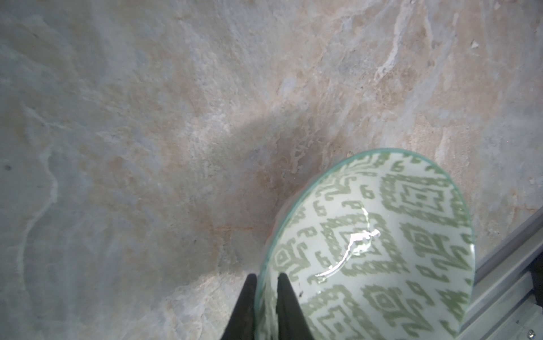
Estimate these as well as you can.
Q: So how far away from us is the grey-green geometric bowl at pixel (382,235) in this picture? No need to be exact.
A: Around 124 millimeters.
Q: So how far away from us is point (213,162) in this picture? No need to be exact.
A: Around 118 millimeters.
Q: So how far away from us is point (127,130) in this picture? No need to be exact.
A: Around 105 millimeters.
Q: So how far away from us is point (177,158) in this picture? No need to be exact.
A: Around 112 millimeters.
